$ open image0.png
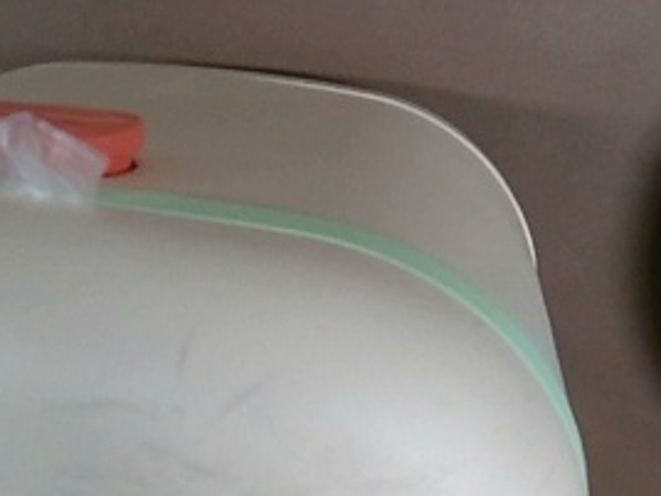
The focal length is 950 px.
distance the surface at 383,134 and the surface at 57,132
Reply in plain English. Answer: ~3.8 inches
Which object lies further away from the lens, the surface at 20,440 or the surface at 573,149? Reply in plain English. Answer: My answer is the surface at 573,149.
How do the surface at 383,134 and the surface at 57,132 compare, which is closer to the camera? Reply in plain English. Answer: The surface at 57,132 is nearer the lens.
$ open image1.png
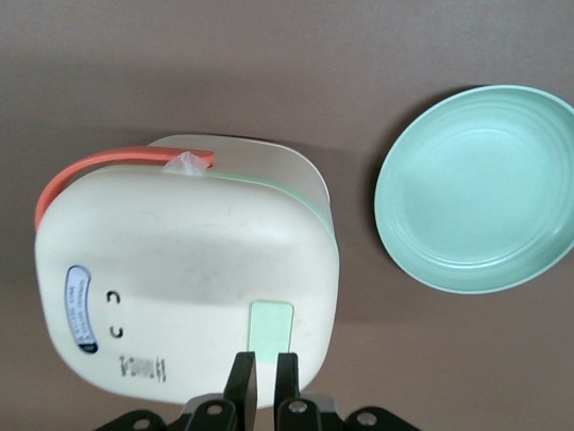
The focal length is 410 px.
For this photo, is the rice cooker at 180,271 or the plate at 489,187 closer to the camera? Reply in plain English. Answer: Should be the rice cooker.
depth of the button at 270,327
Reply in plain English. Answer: I'd estimate 9.5 inches.
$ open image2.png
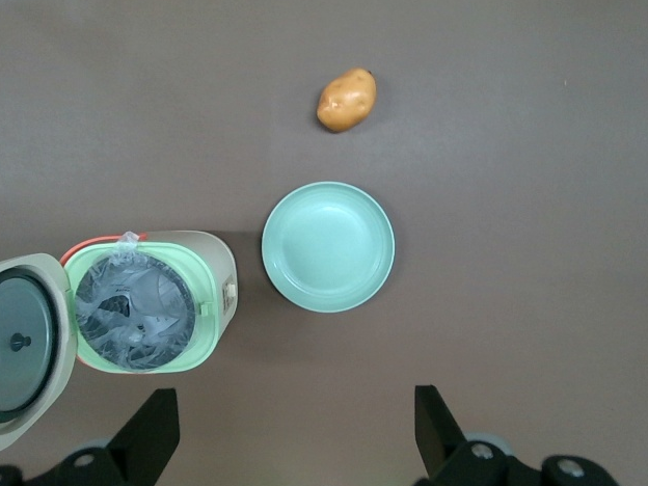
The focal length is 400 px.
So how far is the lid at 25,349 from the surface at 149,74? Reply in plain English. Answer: approx 16.0 inches
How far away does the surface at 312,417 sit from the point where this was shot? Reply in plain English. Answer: Looks like 26.5 inches.
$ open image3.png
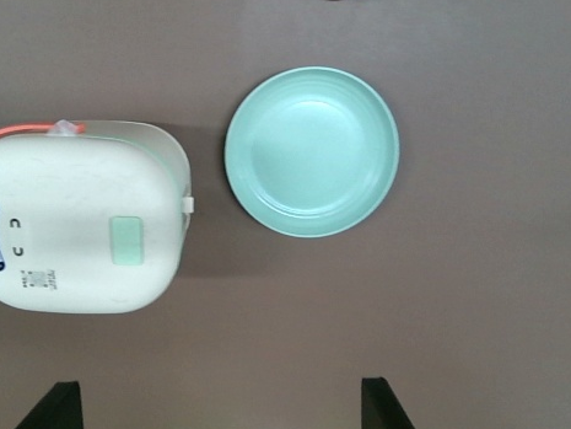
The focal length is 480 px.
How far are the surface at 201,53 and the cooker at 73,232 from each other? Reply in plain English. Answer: Somewhere around 10.0 inches.
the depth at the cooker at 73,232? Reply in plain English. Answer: 15.3 inches from the camera.
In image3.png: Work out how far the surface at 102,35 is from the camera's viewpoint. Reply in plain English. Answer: 20.2 inches from the camera.
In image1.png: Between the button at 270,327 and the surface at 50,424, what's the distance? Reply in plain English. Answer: Roughly 19.3 inches in a straight line.
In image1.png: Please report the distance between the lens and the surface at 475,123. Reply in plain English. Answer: Close to 14.2 inches.
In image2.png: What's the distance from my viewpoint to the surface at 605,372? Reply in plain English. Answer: That's 25.7 inches.
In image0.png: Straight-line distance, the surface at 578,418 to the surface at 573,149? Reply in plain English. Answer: Somewhere around 3.8 inches.
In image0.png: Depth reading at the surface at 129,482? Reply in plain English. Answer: Somewhere near 5.4 inches.
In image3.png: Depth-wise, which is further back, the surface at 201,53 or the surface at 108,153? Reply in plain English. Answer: The surface at 201,53 is more distant.
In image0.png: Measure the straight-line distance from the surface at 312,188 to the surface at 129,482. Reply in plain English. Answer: I'd say 2.4 inches.
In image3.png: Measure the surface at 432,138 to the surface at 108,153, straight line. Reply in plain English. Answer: I get 14.9 inches.
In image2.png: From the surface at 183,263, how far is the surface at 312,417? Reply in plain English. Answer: ~14.8 inches
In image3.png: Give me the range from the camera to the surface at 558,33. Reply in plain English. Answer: 21.6 inches.
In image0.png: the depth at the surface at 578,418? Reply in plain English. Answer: Close to 12.8 inches.
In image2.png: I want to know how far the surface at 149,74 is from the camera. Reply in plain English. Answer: It's roughly 23.2 inches from the lens.
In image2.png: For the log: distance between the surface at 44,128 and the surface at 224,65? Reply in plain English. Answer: Roughly 11.5 inches in a straight line.
